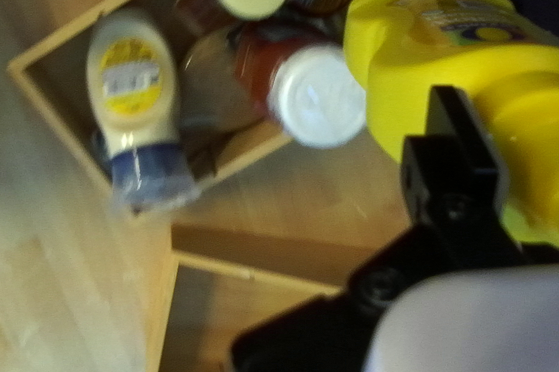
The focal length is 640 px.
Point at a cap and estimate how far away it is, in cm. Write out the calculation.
Position in the image: (316, 101)
Edges: (292, 55), (341, 144)
Span in pixels = √((341 - 292)² + (144 - 55)²) = 102 px
Actual span ≈ 5.4 cm
Distance from the camera = focal length × actual span / span in pixels = 640 × 5.4 / 102 = 33.9 cm
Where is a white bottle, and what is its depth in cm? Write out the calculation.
Position in the image: (130, 60)
Edges: (95, 118), (175, 103)
Span in pixels = √((175 - 95)² + (118 - 103)²) = 81 px
Actual span ≈ 5.5 cm
Distance from the camera = focal length × actual span / span in pixels = 640 × 5.5 / 81 = 43.5 cm
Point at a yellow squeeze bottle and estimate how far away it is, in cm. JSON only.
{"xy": [437, 33], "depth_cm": 19.1}
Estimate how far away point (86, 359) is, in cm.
55.8
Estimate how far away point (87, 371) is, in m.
0.561
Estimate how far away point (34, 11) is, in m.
0.484
